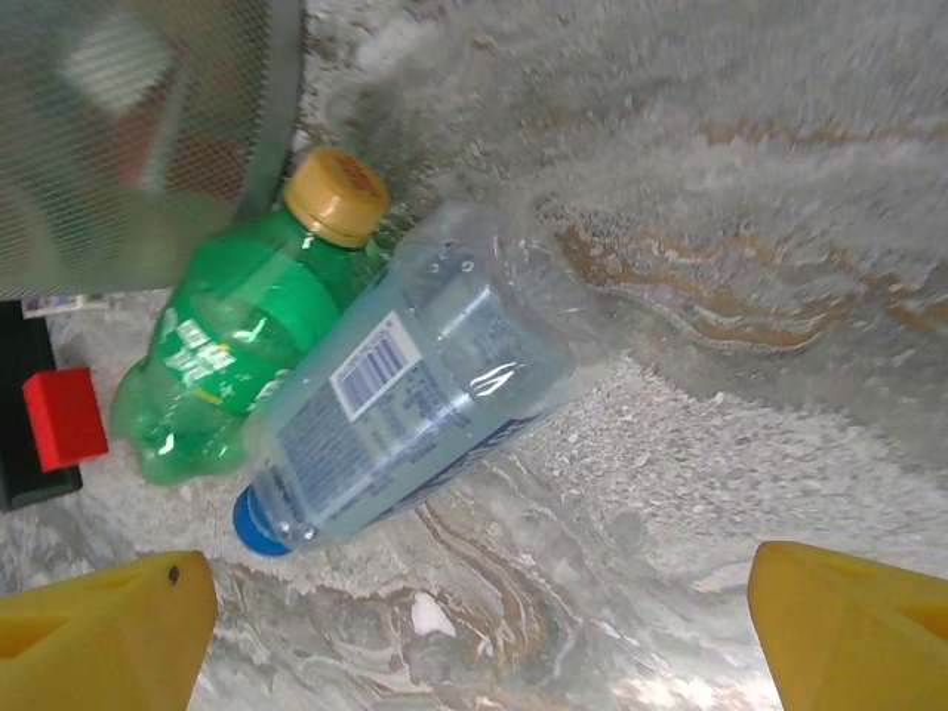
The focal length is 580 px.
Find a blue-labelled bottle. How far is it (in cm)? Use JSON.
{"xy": [471, 336], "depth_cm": 13.8}
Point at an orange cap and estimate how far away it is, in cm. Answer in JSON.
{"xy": [336, 199], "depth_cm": 17.7}
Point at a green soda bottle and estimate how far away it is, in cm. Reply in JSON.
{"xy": [271, 282], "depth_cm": 18.9}
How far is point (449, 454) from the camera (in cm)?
15.2
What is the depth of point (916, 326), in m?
0.132
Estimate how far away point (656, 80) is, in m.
0.159
